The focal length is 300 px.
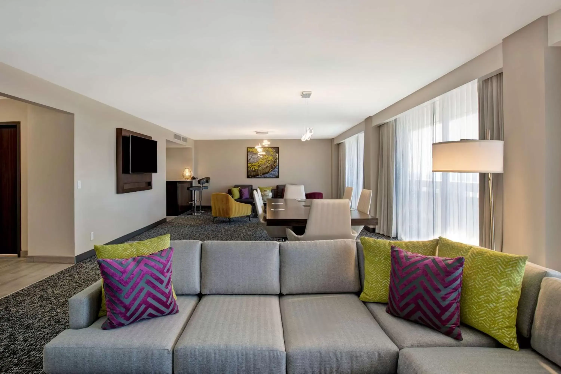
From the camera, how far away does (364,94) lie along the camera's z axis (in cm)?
436

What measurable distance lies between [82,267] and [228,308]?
3.19 metres

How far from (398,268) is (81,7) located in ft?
8.65

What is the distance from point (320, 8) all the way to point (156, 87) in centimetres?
270

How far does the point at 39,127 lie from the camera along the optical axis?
13.7 ft

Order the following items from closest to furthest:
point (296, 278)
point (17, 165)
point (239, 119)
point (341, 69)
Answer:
point (296, 278) → point (341, 69) → point (17, 165) → point (239, 119)

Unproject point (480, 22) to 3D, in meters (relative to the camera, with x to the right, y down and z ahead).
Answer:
(1.51, -1.24, 2.28)

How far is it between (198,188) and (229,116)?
3617 mm

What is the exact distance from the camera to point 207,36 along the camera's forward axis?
2.49 metres

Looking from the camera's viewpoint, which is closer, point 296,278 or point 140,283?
point 140,283

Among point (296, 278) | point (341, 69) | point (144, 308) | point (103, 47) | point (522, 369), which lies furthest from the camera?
point (341, 69)

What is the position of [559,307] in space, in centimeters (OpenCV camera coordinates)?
(120, 52, 131)

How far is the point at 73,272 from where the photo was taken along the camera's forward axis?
3805mm

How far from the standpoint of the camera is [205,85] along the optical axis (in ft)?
12.8

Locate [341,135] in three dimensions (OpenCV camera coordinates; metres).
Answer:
(1.78, -1.50, 8.91)

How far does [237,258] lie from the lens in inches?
80.7

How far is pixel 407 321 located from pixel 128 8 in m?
2.63

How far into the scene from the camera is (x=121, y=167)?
17.5 feet

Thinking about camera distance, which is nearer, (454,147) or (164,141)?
(454,147)

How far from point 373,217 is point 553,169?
5.07 ft

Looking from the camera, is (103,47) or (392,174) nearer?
(103,47)

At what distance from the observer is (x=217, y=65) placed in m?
3.16

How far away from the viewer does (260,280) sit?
203cm
